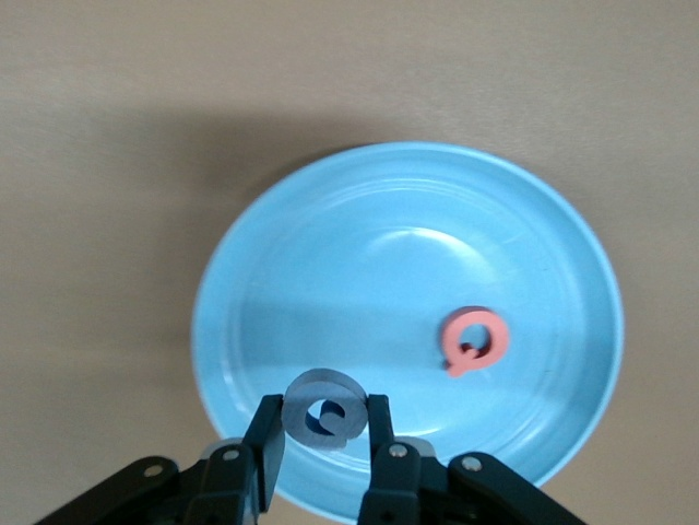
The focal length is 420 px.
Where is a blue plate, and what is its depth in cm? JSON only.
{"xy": [341, 273], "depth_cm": 20.2}
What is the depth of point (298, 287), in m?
0.203
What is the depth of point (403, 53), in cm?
18.2
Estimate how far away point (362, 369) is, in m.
0.216
